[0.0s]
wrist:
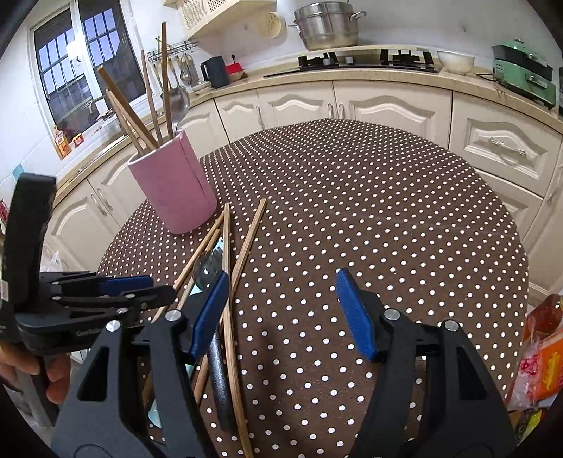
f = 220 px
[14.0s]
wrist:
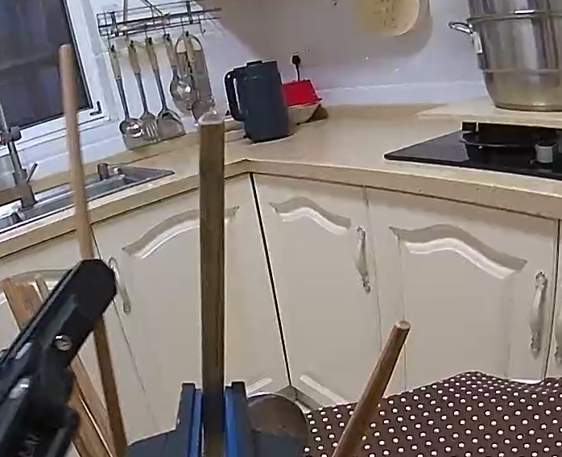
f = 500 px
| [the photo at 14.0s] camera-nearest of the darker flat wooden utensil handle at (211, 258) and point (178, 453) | Point (178, 453) |
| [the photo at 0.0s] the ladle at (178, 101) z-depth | 22 centimetres |
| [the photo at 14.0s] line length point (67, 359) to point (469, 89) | 138 centimetres |
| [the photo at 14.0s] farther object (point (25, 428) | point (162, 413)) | Point (162, 413) |
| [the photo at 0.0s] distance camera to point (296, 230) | 21 centimetres |
